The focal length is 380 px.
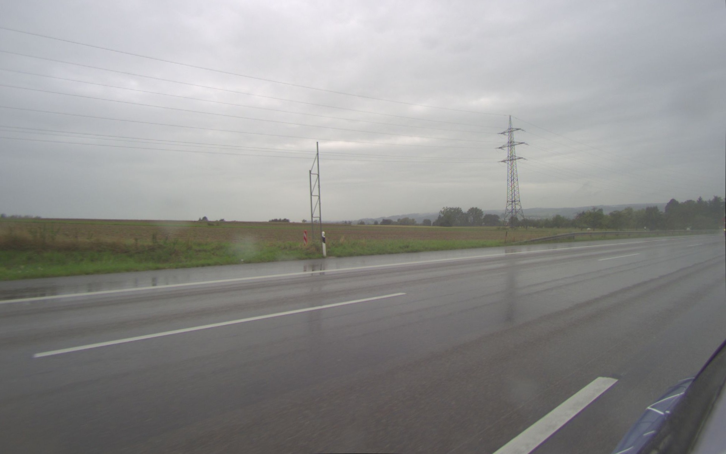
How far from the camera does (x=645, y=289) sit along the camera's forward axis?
8.44m

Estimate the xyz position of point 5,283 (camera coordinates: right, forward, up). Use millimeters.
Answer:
(-8542, 9089, -1413)

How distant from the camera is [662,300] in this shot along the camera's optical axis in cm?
725

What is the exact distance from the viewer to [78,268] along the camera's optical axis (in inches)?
441

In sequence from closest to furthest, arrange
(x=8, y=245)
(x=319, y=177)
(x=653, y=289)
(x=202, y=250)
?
(x=653, y=289) < (x=8, y=245) < (x=202, y=250) < (x=319, y=177)

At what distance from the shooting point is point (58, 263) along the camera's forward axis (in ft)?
38.5

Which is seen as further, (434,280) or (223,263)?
(223,263)

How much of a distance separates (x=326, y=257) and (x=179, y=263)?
18.6 ft

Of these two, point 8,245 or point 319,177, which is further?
point 319,177

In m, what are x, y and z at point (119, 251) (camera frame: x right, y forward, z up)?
(-8.72, 13.71, -1.01)

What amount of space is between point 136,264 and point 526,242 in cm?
2471

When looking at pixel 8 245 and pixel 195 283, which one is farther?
pixel 8 245

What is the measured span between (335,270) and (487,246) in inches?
594

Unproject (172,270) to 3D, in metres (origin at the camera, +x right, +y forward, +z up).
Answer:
(-5.77, 11.67, -1.42)

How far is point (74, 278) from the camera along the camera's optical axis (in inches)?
381

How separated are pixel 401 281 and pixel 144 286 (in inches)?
236

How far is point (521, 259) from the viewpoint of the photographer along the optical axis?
49.5 ft

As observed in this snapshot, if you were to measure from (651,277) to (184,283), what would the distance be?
12.5 meters

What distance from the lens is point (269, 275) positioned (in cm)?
1042

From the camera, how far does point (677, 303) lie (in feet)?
23.1

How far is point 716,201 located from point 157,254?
15869mm

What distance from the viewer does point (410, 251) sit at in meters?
19.3

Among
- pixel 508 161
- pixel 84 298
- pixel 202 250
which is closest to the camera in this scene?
pixel 508 161
